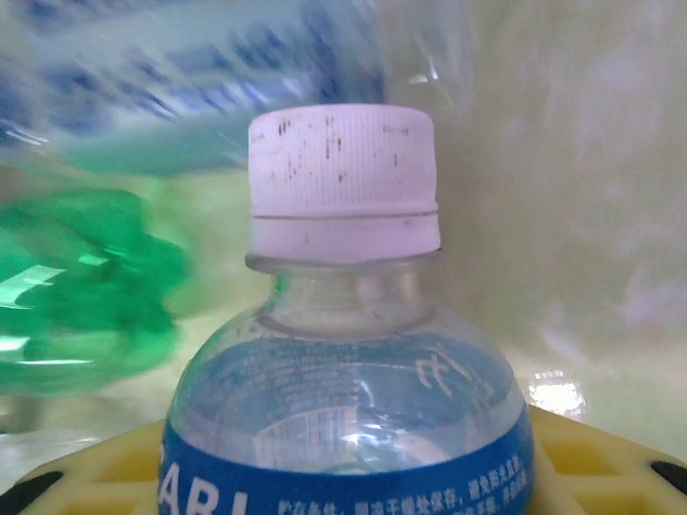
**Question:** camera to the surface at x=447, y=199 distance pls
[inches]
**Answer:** The camera is 5.3 inches from the surface at x=447, y=199.

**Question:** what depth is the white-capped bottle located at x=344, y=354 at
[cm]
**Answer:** The white-capped bottle located at x=344, y=354 sits about 5.5 centimeters away.

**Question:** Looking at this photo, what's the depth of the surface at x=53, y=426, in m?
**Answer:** Somewhere near 0.177 meters.

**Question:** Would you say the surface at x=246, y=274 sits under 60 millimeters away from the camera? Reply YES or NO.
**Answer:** NO

